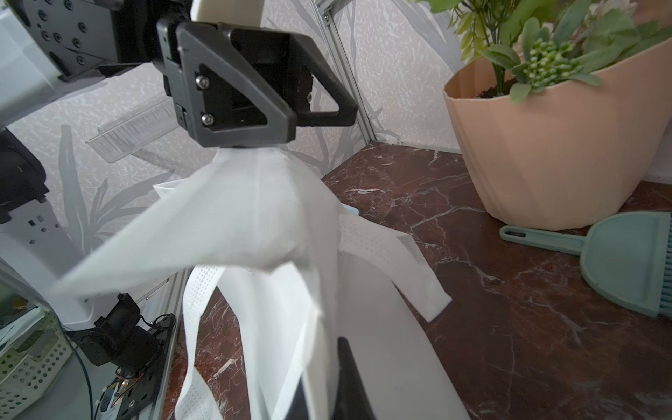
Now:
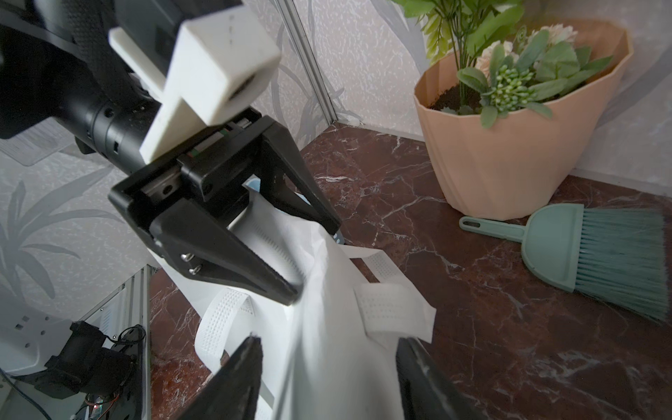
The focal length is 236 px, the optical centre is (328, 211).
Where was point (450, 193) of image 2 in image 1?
[488, 197]
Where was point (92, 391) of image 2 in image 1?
[123, 365]
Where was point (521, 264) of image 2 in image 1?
[580, 280]
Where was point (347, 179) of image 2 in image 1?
[378, 190]
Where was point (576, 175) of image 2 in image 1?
[658, 182]
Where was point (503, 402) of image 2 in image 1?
out of view
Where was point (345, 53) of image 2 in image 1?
[384, 73]
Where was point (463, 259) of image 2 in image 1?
[502, 271]
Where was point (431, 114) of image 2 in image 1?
[459, 103]
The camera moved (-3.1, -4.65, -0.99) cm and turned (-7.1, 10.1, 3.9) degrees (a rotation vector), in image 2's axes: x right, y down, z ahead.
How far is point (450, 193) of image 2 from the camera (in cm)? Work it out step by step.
Same point in image 1: (488, 197)
Lens distortion: small
With the camera's turn undone = (488, 197) rotated by (7.1, -10.1, -3.9) degrees = (433, 161)
Shift in y = 161 − 193 = -32 px
Pixels from centre = 161 − 211 = -50 px
Depth = (focal length × move down − pixels from centre × move ahead) ÷ shift = (236 × (-4.65) − (-50) × (-0.99)) ÷ (-32) = (-1097.4 − 49.5) ÷ (-32) = -1146.9 ÷ (-32) = 35.8 cm
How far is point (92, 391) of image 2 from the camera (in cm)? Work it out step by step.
Same point in image 1: (123, 365)
Lens distortion: small, but non-square pixels can throw off triangulation
Depth ≈ 39.3 cm
